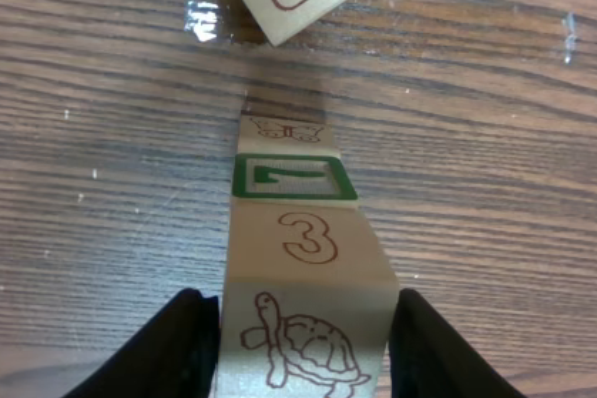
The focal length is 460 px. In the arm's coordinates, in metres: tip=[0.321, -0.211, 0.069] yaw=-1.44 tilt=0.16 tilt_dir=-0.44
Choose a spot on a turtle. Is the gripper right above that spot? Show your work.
Turtle: pixel (309, 348)
Going straight down, the gripper lands at: (283, 316)
Error right in the picture ≈ 0.003 m
Error up in the picture ≈ 0.004 m
Picture right, in the arm's axes = (cos(yaw), sin(yaw)) = (cos(-1.44), sin(-1.44)) = (0.130, -0.991)
Picture up, in the arm's axes = (-sin(yaw), cos(yaw)) = (0.991, 0.130)
Move = error right × picture right + error up × picture up = 0.003 × (0.130, -0.991) + 0.004 × (0.991, 0.130) = (0.004, -0.002) m
New position = tip + move = (0.321, -0.211) + (0.004, -0.002) = (0.325, -0.213) m
Length of the move = √(0.004² + (-0.002)²) = 0.004 m
Lined up (within 0.02 m)? 0.004 < 0.02, so yes
